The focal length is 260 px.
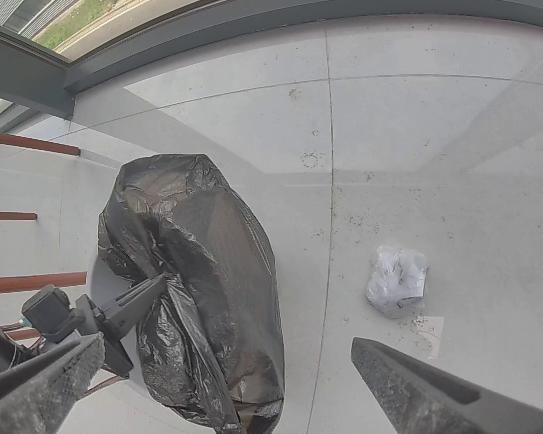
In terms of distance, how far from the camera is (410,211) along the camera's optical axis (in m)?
0.41

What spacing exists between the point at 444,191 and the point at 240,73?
43.9 centimetres

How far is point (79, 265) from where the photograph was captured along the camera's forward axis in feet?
2.06

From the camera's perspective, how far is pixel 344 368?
16.68 inches

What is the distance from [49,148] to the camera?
1.804 ft

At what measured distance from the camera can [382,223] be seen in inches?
16.51

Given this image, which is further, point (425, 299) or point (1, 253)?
point (1, 253)

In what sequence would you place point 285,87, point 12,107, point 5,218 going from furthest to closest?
point 12,107
point 5,218
point 285,87

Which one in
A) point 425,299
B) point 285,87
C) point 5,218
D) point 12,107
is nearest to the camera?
point 425,299

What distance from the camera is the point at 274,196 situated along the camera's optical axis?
0.47 metres

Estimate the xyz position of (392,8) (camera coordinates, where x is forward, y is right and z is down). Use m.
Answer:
(0.397, 0.243, -0.386)

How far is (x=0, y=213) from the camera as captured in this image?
57.9 cm

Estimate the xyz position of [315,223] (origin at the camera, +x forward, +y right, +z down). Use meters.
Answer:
(0.449, 0.076, 0.011)

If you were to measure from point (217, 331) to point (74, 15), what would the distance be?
2.696ft

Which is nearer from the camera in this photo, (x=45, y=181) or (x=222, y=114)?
(x=222, y=114)

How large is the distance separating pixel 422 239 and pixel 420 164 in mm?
120

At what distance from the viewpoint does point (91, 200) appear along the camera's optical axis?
618 mm

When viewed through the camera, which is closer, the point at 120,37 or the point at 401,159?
the point at 401,159

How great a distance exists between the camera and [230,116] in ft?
1.65

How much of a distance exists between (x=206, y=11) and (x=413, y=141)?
0.49 meters

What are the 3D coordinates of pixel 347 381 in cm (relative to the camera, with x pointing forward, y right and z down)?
(42.0, 14.3, 29.1)

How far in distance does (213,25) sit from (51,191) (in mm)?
734

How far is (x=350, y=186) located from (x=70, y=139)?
0.82 metres
